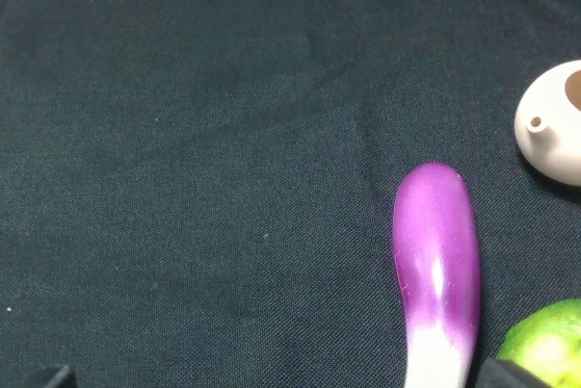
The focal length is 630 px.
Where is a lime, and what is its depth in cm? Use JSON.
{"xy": [550, 342], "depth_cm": 32.3}
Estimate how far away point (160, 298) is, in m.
0.40
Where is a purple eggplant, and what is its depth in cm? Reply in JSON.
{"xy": [434, 281], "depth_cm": 35.6}
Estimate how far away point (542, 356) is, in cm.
32.1
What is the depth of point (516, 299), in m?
0.40
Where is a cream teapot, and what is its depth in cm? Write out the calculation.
Position in the image: (556, 120)
Opposite edges: (547, 71), (547, 176)
Apparent size = 176 - 71 = 105 px
True size: about 7.0 cm
Depth = focal length * true size / apparent size = 630 * 7.0 / 105 = 42.0 cm
